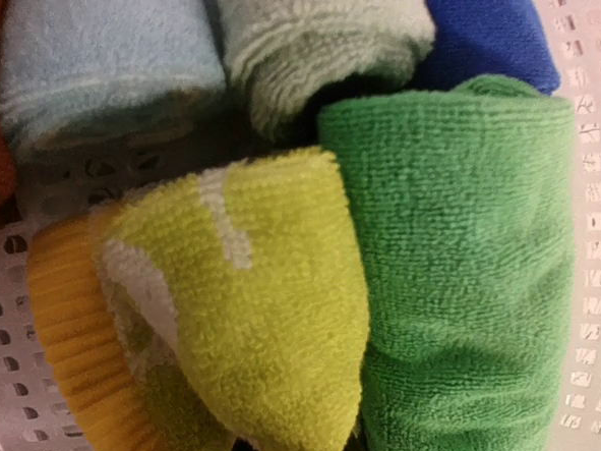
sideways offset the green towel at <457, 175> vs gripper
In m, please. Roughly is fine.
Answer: right: 0.03 metres
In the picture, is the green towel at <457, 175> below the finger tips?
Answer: no
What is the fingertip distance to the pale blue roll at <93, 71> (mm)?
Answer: 99 millimetres
